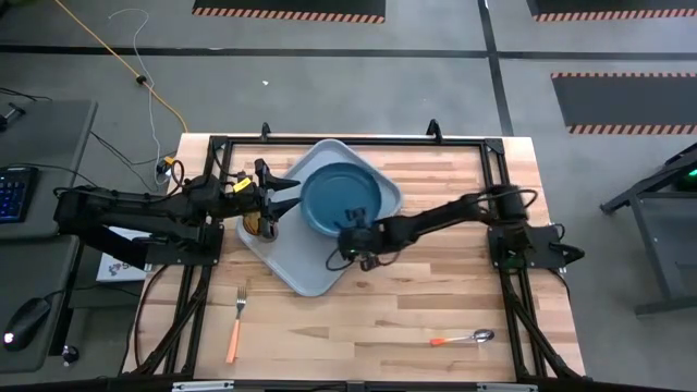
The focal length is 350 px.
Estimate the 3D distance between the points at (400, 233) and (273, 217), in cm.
28.1
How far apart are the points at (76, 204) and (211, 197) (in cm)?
31.2
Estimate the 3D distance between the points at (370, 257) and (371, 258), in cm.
0.5
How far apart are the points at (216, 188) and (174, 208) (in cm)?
13.0
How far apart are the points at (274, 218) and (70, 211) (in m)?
0.429
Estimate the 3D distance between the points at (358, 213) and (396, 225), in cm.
17.0
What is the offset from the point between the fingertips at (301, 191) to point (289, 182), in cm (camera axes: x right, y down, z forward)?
-2.7, -2.0, 0.2
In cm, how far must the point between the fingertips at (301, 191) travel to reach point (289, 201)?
3.8
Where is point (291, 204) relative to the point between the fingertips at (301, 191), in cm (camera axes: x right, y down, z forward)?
-1.9, 2.9, -1.6
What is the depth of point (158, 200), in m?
0.758
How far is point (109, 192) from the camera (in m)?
0.729
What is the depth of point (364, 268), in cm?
94.7
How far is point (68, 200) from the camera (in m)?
0.738
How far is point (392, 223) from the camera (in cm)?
79.4
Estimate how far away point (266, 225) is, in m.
0.725
